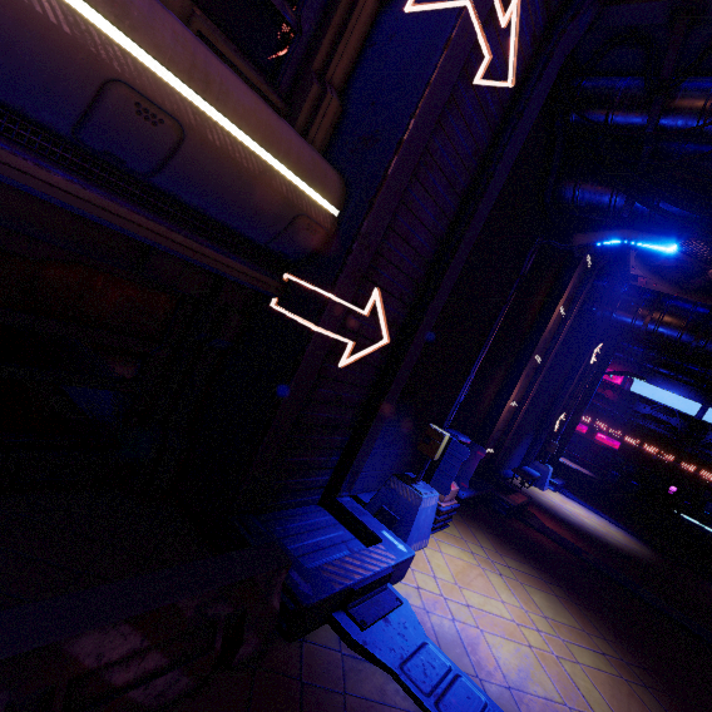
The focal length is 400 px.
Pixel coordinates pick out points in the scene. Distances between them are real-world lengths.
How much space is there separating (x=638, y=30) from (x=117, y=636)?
32.1 feet

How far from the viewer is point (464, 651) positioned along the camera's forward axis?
5045mm

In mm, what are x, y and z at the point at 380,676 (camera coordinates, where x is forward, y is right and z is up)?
(4114, 258, -3317)

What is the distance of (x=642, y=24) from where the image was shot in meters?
6.01

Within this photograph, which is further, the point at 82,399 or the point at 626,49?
the point at 626,49

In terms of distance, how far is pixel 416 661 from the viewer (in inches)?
174

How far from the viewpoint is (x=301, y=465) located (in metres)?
5.83

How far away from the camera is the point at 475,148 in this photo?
19.1 feet

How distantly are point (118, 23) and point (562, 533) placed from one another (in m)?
14.6

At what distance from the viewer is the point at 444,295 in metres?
6.42

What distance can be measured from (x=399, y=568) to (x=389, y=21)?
708cm

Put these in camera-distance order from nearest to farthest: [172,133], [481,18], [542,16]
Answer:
1. [172,133]
2. [481,18]
3. [542,16]

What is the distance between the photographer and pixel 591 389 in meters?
28.4

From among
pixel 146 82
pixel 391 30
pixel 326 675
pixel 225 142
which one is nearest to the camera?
pixel 146 82

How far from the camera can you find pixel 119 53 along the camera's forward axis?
2.77 m

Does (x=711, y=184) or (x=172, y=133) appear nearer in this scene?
(x=172, y=133)

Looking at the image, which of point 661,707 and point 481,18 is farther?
point 661,707

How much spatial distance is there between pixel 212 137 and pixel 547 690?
7288 millimetres

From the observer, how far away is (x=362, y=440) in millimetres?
6435

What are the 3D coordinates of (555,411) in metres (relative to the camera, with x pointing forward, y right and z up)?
(18.52, 9.40, -2.62)

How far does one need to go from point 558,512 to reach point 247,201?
15.6 metres

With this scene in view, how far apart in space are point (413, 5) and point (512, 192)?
3.76 m

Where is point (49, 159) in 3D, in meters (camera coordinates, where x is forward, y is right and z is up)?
(3.08, -2.28, 1.46)
